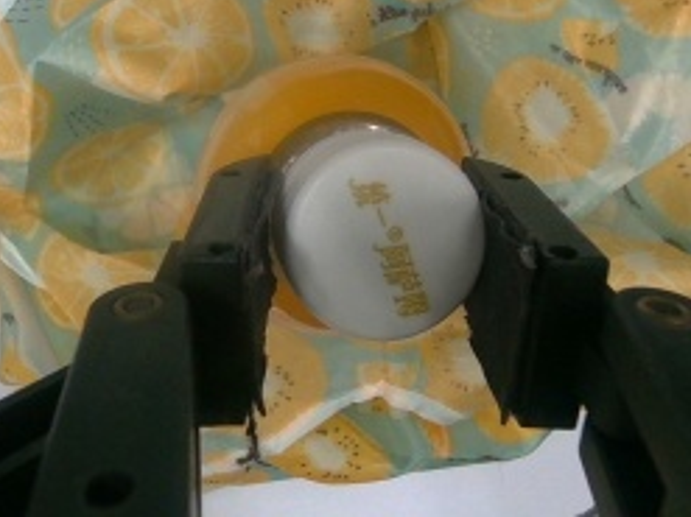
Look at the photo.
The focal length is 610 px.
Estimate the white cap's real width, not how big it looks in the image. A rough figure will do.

31 millimetres.

